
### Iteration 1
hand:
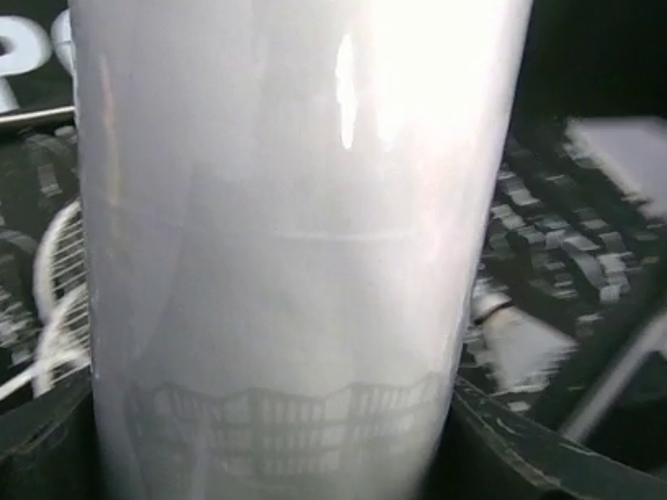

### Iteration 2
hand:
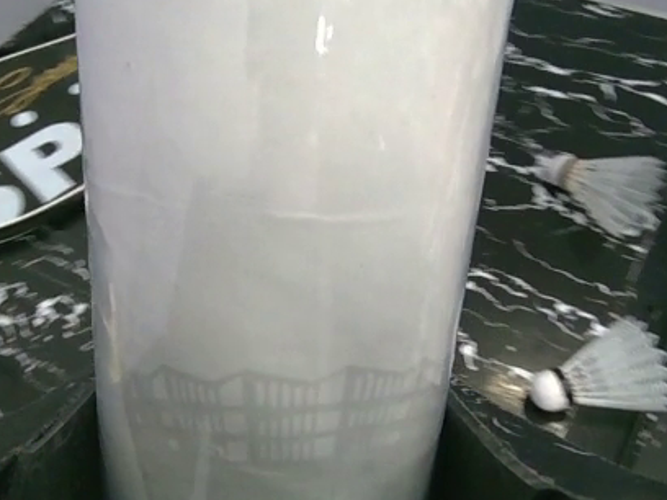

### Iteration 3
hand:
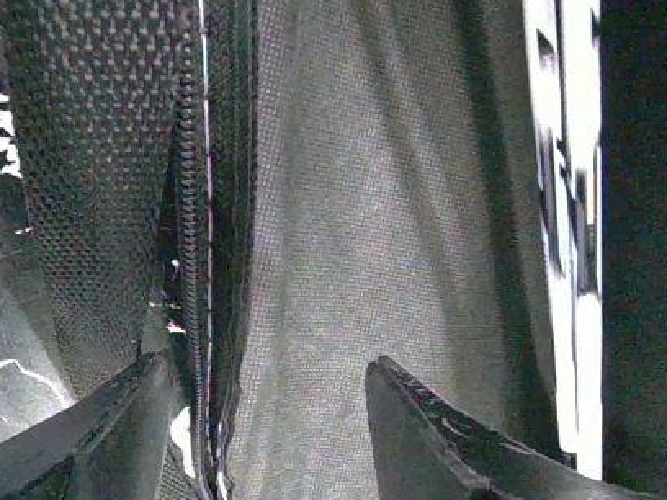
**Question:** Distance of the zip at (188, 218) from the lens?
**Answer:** Approximately 6.7 inches.

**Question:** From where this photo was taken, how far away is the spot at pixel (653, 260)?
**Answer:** Approximately 7.4 inches.

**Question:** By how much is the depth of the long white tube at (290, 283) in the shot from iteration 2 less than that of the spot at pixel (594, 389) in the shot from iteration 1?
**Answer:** 19.8 inches.

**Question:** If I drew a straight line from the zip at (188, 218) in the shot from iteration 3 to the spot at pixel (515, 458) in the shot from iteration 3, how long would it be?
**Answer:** Approximately 4.4 inches.

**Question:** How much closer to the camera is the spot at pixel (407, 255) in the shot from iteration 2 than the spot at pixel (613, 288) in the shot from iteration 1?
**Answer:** 21.9 inches.

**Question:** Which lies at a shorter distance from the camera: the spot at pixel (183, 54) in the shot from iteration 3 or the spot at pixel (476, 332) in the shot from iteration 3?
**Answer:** The spot at pixel (183, 54) in the shot from iteration 3.

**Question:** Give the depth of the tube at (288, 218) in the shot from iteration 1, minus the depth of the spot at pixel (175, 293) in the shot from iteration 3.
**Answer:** -4.3 inches.

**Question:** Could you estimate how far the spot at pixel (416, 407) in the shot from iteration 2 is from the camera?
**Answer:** Approximately 3.9 inches.

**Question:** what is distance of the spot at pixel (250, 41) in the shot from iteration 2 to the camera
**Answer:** Approximately 3.0 inches.

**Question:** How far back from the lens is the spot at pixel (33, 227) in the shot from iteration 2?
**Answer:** Approximately 21.6 inches.

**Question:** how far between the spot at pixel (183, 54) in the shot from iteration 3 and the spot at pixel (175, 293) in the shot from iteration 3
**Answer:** Approximately 2.8 inches.

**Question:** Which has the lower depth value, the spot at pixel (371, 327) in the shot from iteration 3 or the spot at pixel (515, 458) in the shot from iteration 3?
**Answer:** The spot at pixel (515, 458) in the shot from iteration 3.

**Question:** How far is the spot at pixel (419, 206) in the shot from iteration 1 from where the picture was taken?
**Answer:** Approximately 3.4 inches.

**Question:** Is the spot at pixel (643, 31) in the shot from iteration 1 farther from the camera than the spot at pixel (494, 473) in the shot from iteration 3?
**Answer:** Yes.

